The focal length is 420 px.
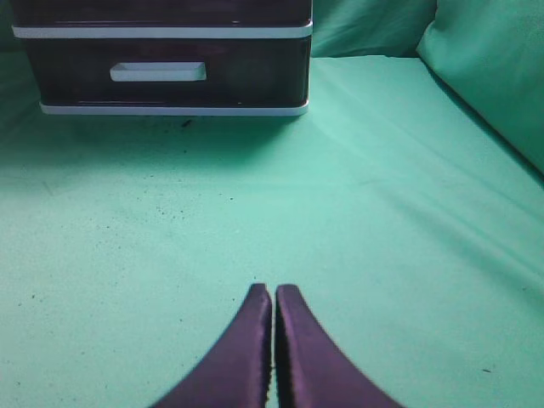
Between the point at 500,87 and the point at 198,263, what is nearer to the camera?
the point at 198,263

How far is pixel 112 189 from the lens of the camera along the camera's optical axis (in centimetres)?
38.5

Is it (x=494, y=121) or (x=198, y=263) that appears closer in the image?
(x=198, y=263)

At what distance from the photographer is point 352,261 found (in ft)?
0.999

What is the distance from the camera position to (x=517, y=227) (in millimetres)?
328

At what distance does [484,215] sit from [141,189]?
29.6 cm

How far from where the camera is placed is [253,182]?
388 mm

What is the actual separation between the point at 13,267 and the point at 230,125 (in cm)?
25.6

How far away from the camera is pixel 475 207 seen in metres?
0.349

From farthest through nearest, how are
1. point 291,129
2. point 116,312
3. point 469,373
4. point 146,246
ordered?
point 291,129, point 146,246, point 116,312, point 469,373

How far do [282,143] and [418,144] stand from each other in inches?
5.52

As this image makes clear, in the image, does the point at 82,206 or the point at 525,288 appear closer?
the point at 525,288

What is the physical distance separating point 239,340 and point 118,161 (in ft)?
1.231

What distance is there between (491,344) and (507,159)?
0.219m

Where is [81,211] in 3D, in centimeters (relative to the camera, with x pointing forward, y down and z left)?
(36.1, 1.9, 16.6)

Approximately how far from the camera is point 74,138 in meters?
0.463

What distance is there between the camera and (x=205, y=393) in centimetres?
6.7

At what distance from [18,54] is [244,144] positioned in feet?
1.598

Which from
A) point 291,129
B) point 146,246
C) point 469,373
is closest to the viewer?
point 469,373

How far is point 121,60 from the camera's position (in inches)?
18.23

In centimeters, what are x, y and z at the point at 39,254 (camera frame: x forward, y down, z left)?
(32.1, 5.0, 17.9)

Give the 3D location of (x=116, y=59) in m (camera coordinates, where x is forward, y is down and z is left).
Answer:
(0.463, -0.142, 0.174)

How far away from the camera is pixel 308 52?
0.462 m
